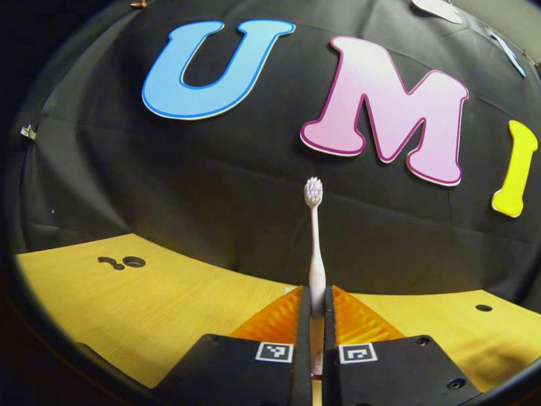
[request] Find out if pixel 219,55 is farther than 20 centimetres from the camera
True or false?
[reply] True.
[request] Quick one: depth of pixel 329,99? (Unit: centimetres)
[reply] Roughly 33.4 centimetres.
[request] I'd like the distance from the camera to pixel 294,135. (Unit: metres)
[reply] Roughly 0.362 metres.
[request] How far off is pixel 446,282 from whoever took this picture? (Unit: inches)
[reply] Roughly 14.6 inches.
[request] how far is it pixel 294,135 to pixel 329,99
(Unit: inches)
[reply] Roughly 4.0 inches.
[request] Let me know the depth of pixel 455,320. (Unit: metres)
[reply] Roughly 0.252 metres.
